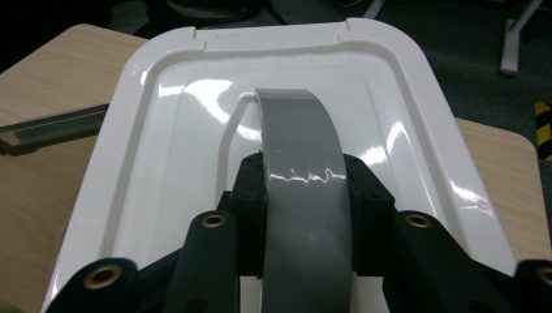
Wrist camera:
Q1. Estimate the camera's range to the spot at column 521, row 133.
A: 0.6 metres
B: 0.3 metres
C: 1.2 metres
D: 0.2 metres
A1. C

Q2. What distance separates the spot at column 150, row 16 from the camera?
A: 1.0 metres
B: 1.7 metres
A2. B

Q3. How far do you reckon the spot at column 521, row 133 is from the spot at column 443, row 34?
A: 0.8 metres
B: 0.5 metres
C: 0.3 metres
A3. A

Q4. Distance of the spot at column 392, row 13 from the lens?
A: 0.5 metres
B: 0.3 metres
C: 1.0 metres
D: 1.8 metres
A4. D

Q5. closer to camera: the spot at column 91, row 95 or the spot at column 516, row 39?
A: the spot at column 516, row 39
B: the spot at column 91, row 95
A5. B

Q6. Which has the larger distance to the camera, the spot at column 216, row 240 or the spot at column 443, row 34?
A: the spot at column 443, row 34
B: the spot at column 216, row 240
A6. A

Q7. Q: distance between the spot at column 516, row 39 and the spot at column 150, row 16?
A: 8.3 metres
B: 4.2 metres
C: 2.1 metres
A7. C

